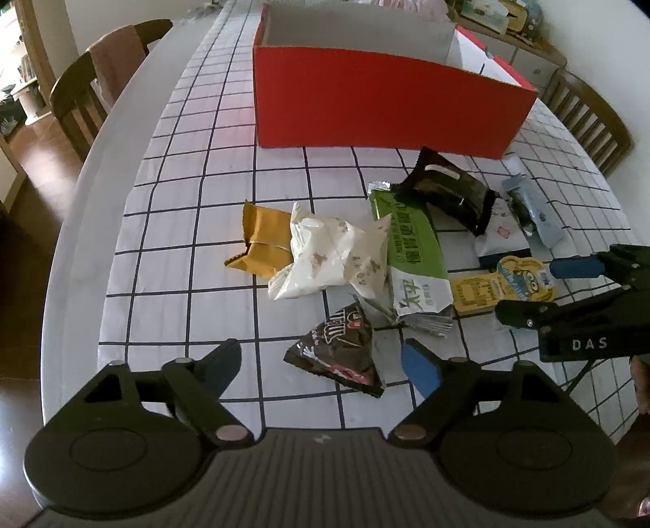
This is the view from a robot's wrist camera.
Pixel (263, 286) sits 20.8 cm from the camera.
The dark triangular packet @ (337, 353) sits 13.9 cm from the camera.
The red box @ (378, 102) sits 23.3 cm from the camera.
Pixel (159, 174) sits 25.4 cm from the camera.
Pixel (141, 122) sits 29.8 cm from the camera.
